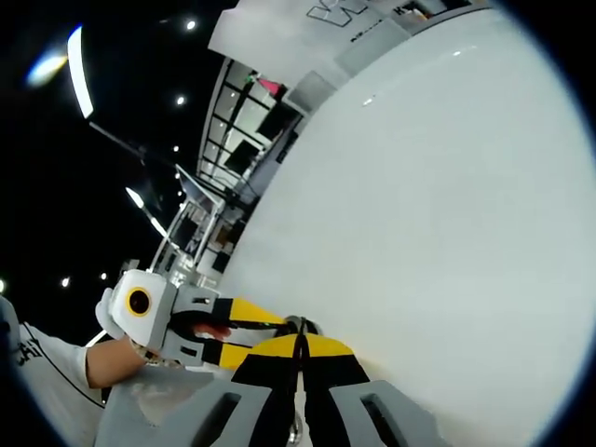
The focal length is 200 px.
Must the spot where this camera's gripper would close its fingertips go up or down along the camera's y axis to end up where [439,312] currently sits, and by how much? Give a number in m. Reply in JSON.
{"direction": "up", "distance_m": 0.024}

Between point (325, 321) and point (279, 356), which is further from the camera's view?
point (325, 321)

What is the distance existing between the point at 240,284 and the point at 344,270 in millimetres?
273

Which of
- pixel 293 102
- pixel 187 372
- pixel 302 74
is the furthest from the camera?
pixel 302 74

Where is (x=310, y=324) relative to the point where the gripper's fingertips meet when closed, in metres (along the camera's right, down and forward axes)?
(0.004, 0.002, 0.010)

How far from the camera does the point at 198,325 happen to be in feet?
0.569

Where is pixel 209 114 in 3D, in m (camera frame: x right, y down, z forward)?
(-1.823, -2.486, 3.066)

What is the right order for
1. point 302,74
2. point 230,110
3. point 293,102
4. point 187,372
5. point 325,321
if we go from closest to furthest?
1. point 325,321
2. point 187,372
3. point 293,102
4. point 302,74
5. point 230,110

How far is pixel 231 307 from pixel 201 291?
0.128 feet

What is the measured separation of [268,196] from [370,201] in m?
0.473

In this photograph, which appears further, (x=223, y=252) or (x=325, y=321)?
(x=223, y=252)

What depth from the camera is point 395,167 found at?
16.5 centimetres

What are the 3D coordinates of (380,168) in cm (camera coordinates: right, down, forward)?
(8.4, -7.4, 18.6)

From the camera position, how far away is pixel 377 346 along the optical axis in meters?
0.096

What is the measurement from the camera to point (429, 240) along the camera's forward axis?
10.4 cm

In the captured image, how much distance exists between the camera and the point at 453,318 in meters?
0.069

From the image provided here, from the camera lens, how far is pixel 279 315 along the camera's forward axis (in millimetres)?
200

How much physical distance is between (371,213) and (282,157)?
211.4 cm

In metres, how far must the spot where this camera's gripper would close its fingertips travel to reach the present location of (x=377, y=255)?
0.072

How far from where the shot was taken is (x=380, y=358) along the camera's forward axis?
9.0 cm

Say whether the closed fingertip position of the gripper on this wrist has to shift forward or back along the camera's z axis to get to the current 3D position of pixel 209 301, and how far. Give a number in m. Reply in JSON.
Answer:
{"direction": "forward", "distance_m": 0.037}

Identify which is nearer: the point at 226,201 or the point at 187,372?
the point at 187,372

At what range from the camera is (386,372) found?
82 millimetres

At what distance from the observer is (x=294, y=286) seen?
207mm

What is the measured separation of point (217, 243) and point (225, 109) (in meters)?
2.708

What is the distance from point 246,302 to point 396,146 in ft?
0.709

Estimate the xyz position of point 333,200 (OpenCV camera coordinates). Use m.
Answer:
(0.041, -0.045, 0.233)
